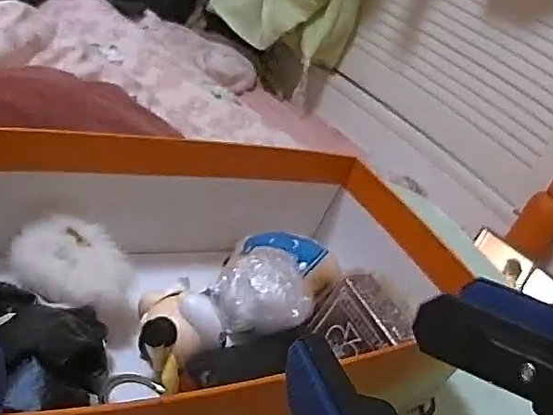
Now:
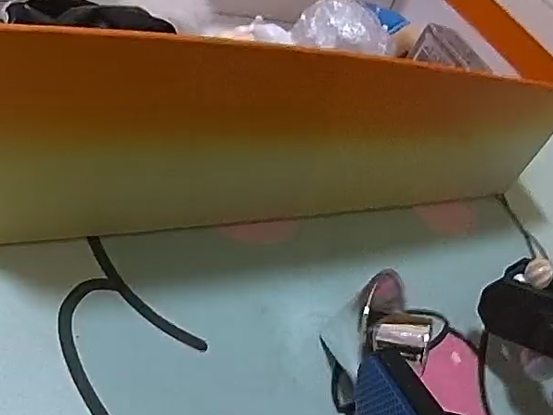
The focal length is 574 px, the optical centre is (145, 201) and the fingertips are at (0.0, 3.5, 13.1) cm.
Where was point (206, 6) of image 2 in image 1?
[129, 268]
